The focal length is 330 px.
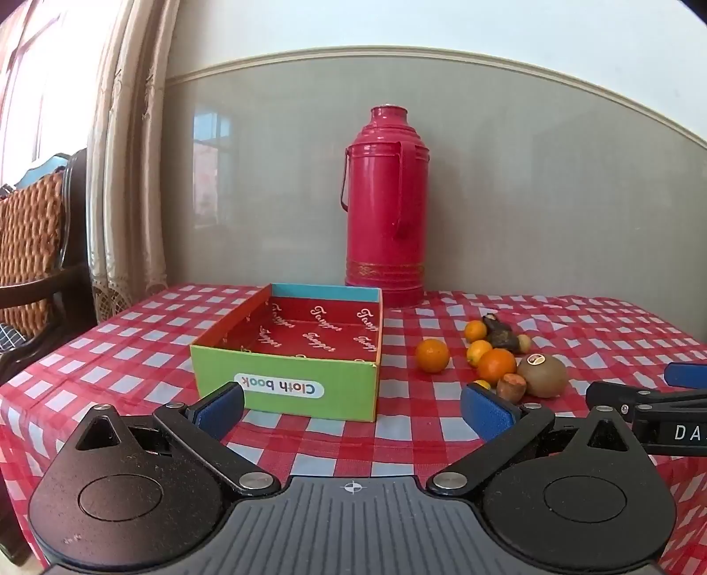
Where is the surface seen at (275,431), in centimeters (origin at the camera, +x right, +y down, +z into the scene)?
(-6.2, 10.0, 24.3)

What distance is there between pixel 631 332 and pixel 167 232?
1.023m

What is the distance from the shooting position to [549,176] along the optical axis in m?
0.599

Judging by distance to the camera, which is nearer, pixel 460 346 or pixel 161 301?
pixel 460 346

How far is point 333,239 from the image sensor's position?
26.93 inches

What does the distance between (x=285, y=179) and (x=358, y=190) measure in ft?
0.717

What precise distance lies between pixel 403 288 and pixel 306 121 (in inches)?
16.16

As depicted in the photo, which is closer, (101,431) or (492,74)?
(101,431)

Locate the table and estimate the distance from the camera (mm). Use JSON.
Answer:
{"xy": [133, 350], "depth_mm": 354}

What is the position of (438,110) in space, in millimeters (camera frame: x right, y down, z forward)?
(177, -407, 588)

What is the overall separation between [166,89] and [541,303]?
1.021 metres

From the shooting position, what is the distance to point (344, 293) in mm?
466

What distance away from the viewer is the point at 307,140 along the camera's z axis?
63.1 cm

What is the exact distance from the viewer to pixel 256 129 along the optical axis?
63.2 cm

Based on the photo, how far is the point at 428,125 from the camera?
1.969 feet

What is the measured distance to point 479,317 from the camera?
0.517 meters

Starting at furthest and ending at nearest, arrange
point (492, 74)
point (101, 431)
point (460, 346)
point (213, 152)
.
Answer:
point (213, 152), point (492, 74), point (460, 346), point (101, 431)

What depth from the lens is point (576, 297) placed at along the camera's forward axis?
0.651 meters
